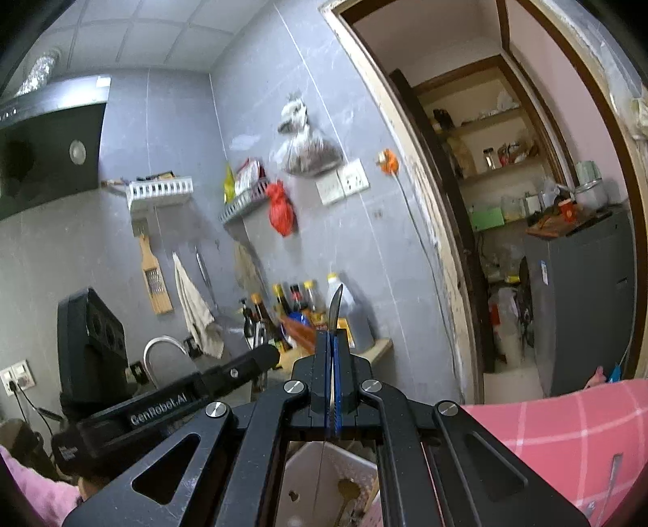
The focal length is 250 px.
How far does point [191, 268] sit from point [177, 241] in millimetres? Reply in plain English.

Point [177, 241] and point [191, 268] are 120 mm apart.

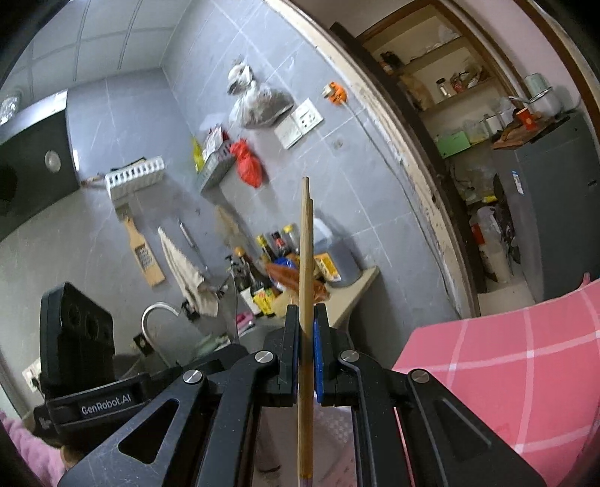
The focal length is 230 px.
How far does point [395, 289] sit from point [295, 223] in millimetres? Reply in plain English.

Point [295, 223] and point [395, 289] are 412 mm apart.

